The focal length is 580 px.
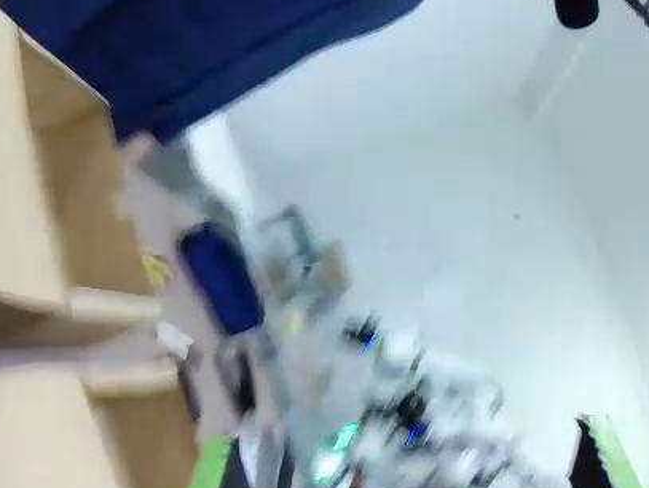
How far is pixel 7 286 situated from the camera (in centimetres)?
28.1

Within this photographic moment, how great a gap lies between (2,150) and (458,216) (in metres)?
3.372

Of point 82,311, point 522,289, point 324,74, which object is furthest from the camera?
point 522,289

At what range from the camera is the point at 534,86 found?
3.410m

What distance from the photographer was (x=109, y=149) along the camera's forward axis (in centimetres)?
56.3

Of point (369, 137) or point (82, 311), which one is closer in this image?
point (82, 311)

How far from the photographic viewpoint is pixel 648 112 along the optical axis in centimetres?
246.6

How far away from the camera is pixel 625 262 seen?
304.9 centimetres

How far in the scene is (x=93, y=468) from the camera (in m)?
0.313

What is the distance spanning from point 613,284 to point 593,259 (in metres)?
0.231

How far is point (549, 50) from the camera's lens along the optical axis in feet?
10.081

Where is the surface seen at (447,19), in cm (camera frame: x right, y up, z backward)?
(55.7, 106.6, -255.4)

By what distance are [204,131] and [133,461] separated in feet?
3.929

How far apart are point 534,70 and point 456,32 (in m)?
0.900

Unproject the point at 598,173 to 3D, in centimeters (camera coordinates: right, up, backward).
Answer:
(157.8, 43.5, -308.4)

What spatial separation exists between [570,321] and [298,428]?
216.3 centimetres

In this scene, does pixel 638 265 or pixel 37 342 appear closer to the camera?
pixel 37 342

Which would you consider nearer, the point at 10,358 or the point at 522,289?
the point at 10,358

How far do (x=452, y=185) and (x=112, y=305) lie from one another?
3307mm

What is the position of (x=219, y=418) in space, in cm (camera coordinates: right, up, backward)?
(-15.8, -25.3, -81.5)

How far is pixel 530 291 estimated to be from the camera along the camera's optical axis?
3.431 m

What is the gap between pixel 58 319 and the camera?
14.94 inches

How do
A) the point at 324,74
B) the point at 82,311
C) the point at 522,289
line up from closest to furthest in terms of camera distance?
the point at 82,311, the point at 324,74, the point at 522,289
